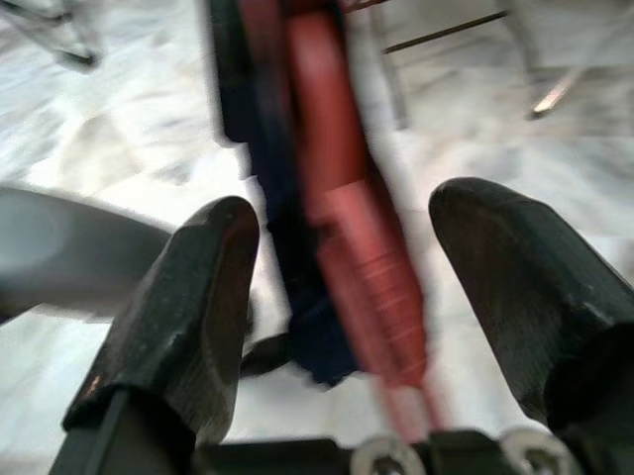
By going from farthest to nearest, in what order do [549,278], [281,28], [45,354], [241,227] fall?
[45,354], [281,28], [241,227], [549,278]

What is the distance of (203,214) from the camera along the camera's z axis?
0.080 meters

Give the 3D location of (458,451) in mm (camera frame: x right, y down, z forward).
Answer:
(20, 30, 55)

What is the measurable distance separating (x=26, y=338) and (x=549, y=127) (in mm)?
1397

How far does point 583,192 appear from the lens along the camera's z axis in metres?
0.912

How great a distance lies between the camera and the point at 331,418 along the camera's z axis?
793 millimetres

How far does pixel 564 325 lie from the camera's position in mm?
58

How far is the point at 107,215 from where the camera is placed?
328mm

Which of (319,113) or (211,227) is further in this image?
(319,113)

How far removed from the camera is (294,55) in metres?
0.139

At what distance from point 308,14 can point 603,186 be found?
1024 mm

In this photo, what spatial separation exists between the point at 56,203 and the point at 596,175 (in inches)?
42.07

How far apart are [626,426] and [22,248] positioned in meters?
0.339

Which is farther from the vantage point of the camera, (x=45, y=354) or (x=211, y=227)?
(x=45, y=354)

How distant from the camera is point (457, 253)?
9.1cm

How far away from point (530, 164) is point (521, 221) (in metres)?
1.034

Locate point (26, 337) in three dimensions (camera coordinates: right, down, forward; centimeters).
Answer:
(-69.4, 24.5, 93.6)

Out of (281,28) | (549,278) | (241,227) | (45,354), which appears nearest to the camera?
(549,278)

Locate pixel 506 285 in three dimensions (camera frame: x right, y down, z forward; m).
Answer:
(0.034, 0.009, 0.070)

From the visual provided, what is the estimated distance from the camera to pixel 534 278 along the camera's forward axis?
0.063m

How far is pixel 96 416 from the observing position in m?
0.060

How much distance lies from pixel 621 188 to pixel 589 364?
1.079m
